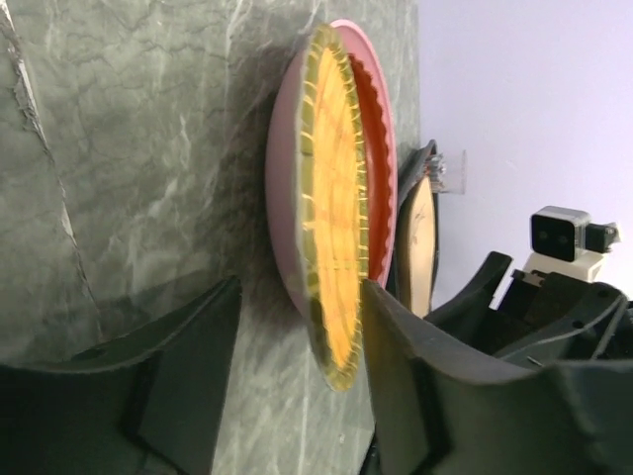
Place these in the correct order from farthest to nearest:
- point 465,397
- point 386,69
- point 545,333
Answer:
point 386,69
point 545,333
point 465,397

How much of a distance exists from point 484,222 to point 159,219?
643 mm

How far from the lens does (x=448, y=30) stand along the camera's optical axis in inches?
23.40

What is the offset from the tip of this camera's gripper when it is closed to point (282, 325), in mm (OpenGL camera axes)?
(-13, -31, -74)

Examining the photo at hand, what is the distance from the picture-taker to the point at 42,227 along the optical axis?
0.332ft

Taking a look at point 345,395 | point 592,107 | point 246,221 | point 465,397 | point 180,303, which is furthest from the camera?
point 592,107

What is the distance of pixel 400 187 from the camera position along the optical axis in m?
0.423

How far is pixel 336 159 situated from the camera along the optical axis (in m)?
0.235

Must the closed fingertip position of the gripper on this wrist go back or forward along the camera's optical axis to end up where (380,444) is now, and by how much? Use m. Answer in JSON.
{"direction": "back", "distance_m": 0.054}

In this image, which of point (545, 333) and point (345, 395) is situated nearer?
point (545, 333)

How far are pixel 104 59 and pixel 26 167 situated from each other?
0.042 m

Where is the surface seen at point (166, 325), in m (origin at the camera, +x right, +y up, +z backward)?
(-0.036, -0.021, -0.094)

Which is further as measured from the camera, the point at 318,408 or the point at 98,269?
the point at 318,408

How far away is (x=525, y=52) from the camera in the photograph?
56.7 centimetres

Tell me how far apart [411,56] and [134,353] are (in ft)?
1.867

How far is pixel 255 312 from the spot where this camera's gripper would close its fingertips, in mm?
57

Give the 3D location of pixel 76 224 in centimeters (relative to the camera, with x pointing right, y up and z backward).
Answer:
(-6.8, 0.5, -11.0)

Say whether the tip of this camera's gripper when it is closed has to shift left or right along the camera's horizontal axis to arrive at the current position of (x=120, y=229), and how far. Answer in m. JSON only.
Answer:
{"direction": "left", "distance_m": 0.056}

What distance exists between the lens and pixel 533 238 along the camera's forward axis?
0.357 m

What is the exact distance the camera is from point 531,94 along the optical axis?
58.1 cm

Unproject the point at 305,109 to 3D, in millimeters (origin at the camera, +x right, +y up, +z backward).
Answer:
(-4, 50, -149)

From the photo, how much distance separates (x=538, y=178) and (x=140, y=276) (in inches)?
25.65

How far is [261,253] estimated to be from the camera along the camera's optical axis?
20.0cm

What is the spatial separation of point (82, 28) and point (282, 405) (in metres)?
0.202

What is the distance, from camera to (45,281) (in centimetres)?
10.2

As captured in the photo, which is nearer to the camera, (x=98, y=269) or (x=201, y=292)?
(x=98, y=269)

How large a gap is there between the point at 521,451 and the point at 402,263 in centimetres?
39.3
